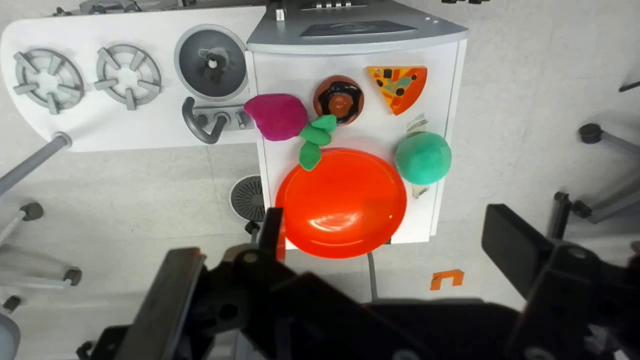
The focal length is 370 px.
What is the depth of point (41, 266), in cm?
170.4
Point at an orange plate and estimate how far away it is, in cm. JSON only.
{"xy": [342, 200], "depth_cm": 53.0}
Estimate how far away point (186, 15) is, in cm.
75.8
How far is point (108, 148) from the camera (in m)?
0.91
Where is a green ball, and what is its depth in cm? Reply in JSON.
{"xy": [424, 158], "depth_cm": 44.4}
